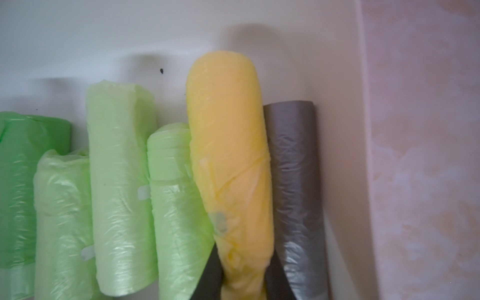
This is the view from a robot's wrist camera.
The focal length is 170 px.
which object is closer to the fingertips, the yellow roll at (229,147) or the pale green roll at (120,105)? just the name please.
yellow roll

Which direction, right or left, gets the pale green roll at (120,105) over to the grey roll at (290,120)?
right

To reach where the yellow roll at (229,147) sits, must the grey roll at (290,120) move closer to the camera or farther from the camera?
closer

